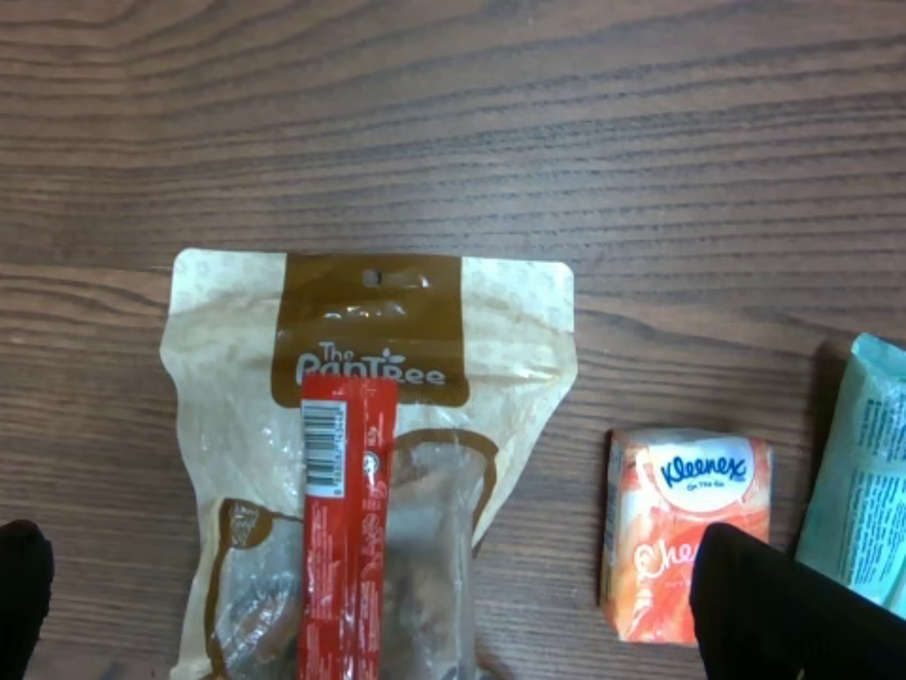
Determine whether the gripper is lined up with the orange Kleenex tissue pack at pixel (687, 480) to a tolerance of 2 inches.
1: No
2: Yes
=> 1
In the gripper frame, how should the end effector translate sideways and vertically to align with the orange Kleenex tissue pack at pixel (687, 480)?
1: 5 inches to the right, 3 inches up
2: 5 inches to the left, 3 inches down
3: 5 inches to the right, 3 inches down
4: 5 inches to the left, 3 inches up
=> 3
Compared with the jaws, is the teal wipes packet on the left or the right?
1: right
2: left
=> 1
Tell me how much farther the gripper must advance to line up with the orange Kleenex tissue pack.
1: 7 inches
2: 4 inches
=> 2
